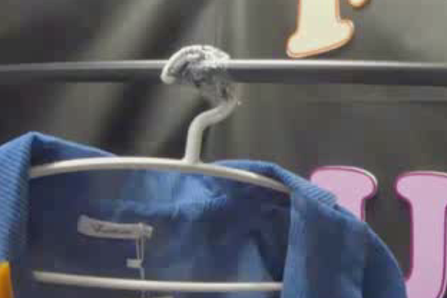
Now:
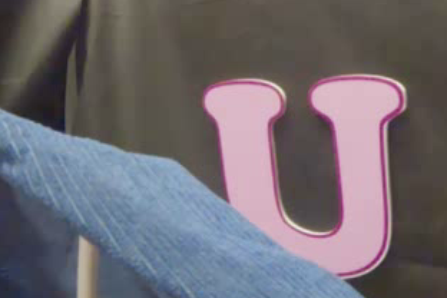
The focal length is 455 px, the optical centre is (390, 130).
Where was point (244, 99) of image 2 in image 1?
[344, 181]
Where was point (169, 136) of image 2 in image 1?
hidden
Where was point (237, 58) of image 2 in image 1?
[340, 150]
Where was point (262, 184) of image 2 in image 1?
hidden
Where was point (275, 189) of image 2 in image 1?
hidden
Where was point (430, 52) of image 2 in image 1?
out of view
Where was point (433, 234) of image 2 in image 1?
out of view
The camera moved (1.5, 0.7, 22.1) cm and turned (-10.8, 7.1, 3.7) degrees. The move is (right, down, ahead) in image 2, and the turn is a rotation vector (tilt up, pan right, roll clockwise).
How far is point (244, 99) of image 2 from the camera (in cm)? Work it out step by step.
Same point in image 1: (344, 181)
Lens distortion: too large to triangulate
Estimated depth ≈ 57.7 cm
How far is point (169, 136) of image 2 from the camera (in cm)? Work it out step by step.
Same point in image 1: hidden, so can't triangulate
Estimated depth ≈ 62.1 cm
